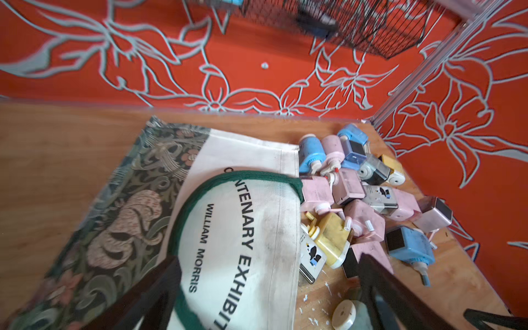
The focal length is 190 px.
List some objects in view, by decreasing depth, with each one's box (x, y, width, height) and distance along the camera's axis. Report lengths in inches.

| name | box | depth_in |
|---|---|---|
| blue plastic bottle | [337, 123, 31, 22] | 22.8 |
| yellow plastic bottle | [380, 154, 23, 19] | 22.4 |
| pink plastic bottle | [321, 135, 24, 40] | 18.1 |
| pink plastic bottle | [332, 168, 33, 38] | 17.3 |
| blue plastic bottle | [299, 134, 27, 40] | 17.1 |
| pink plastic bottle | [300, 176, 34, 36] | 16.0 |
| blue plastic bottle | [386, 226, 49, 61] | 15.7 |
| pink plastic bottle | [344, 199, 41, 44] | 15.7 |
| pink plastic bottle | [350, 242, 44, 32] | 14.4 |
| yellow plastic bottle | [309, 212, 41, 57] | 14.4 |

